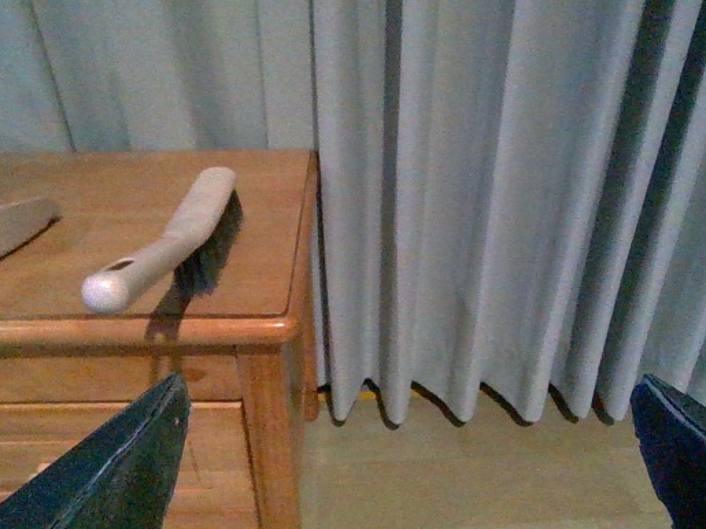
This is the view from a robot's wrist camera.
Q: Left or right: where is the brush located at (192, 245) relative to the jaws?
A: For the brush located at (192, 245), it's left.
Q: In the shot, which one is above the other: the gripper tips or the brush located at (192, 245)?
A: In the shot, the brush located at (192, 245) is above the gripper tips.
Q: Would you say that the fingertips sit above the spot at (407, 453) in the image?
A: Yes.
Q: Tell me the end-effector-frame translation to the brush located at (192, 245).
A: The gripper should go 13.7 centimeters to the left, 12.0 centimeters down and 29.2 centimeters forward.
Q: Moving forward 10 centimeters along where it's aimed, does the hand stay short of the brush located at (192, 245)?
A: yes
